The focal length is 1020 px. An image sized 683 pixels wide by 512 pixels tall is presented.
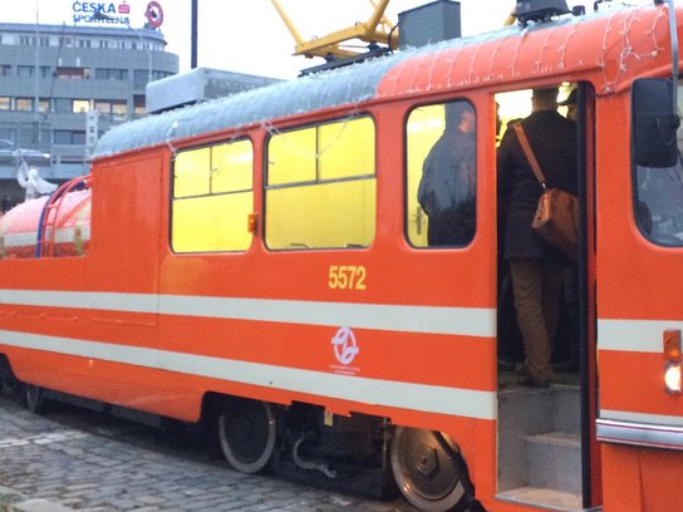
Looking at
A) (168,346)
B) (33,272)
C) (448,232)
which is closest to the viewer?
(448,232)

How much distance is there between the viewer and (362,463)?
24.1ft

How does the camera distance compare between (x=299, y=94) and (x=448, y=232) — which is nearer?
(x=448, y=232)

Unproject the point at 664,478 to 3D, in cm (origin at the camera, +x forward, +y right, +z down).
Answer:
(480, 155, 107)

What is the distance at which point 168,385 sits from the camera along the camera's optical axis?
29.0 feet

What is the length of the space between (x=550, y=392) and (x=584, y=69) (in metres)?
1.96

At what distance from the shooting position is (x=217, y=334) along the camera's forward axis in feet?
26.8

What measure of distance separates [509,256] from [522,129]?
0.77 meters

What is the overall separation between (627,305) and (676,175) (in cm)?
69

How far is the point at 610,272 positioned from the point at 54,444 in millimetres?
6712

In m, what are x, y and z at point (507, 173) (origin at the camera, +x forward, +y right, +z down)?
(6.02, 1.00, -0.49)

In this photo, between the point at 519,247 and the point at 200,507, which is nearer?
the point at 519,247

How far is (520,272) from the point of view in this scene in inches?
235

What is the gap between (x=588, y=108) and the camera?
5307 millimetres

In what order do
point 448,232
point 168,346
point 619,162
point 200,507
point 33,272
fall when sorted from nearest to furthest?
point 619,162, point 448,232, point 200,507, point 168,346, point 33,272

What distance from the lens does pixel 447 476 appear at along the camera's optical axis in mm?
6667

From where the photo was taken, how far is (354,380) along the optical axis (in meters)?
6.73

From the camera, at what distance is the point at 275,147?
7.68 meters

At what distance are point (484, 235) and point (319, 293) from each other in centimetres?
164

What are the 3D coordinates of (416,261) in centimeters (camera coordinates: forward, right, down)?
(625, 46, 3)

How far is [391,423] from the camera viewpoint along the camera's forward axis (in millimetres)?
6780

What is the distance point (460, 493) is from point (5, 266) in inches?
294

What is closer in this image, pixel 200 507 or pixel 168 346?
pixel 200 507
